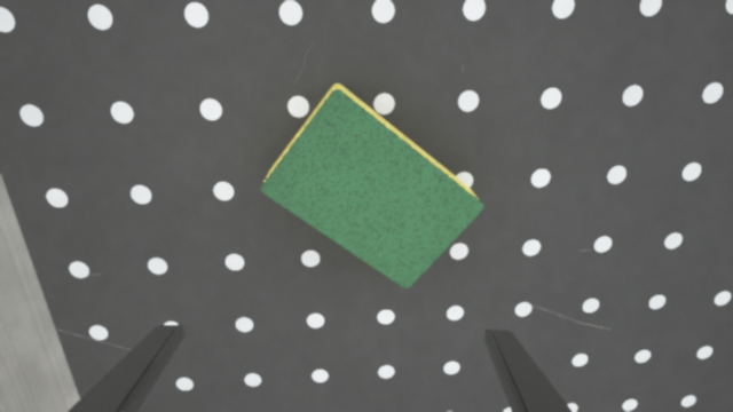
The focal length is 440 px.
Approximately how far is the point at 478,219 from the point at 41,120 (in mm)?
256

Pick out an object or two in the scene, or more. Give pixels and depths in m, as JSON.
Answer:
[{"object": "sponge", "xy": [370, 189], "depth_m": 0.233}]

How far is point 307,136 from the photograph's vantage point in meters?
0.220

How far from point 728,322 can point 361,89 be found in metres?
0.315

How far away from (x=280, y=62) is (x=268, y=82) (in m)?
0.013

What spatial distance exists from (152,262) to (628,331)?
0.330 meters

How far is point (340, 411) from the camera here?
32.9cm

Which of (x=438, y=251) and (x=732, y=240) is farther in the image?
(x=732, y=240)

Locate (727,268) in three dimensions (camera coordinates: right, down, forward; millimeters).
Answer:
(248, 43, 301)

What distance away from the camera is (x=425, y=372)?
32.0 cm

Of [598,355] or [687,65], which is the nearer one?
[687,65]

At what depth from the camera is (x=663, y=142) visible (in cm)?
26.4

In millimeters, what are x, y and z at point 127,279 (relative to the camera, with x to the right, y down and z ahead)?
(-151, 47, 278)

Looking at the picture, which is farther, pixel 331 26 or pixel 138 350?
pixel 331 26

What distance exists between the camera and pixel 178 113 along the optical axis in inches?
9.50

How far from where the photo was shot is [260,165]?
0.836ft

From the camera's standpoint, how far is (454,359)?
0.317 meters

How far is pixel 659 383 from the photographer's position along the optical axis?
13.28 inches
